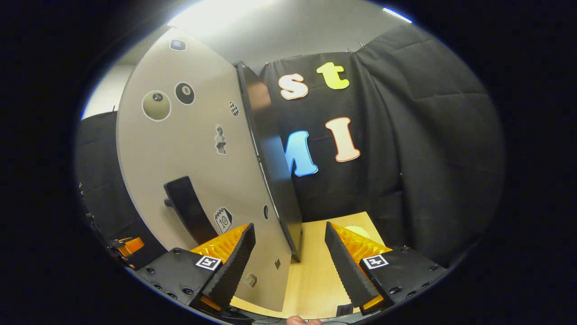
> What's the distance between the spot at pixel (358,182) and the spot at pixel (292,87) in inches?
31.1 in
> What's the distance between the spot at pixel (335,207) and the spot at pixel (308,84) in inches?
36.1 in
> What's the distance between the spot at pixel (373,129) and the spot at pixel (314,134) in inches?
14.5 in
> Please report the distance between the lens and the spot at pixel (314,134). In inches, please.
32.0 in
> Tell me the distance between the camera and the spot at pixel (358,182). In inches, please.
32.0 in
